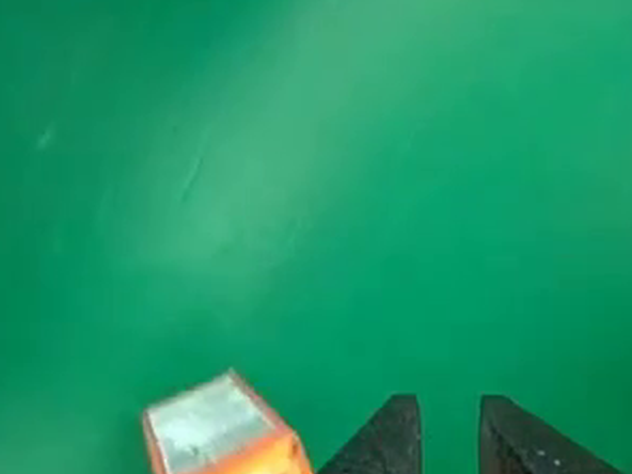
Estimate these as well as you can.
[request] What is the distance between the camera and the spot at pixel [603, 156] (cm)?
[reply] 38.0 cm
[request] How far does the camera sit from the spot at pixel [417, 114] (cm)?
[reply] 34.0 cm
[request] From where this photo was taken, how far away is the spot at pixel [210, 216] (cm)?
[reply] 30.6 cm
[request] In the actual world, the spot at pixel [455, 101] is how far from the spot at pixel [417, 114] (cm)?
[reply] 2.4 cm
